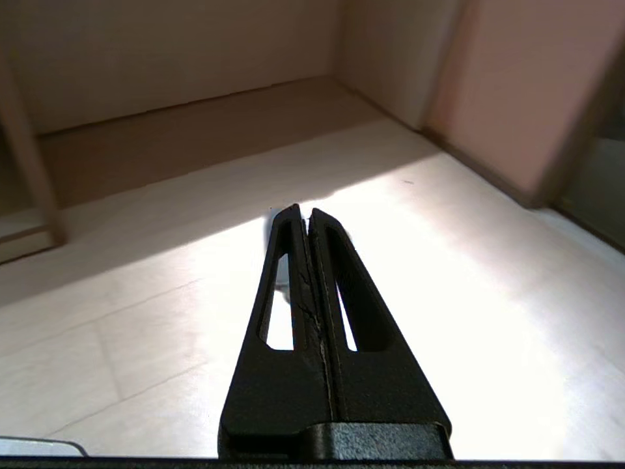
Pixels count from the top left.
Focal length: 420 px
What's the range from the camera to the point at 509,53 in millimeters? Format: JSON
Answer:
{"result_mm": 1156}
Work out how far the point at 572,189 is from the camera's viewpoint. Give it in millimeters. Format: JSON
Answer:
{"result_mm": 1259}
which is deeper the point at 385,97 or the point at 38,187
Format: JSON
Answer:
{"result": "point at 385,97"}
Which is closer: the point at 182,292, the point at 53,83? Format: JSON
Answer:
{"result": "point at 182,292"}
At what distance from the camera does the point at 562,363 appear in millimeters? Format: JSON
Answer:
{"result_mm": 882}
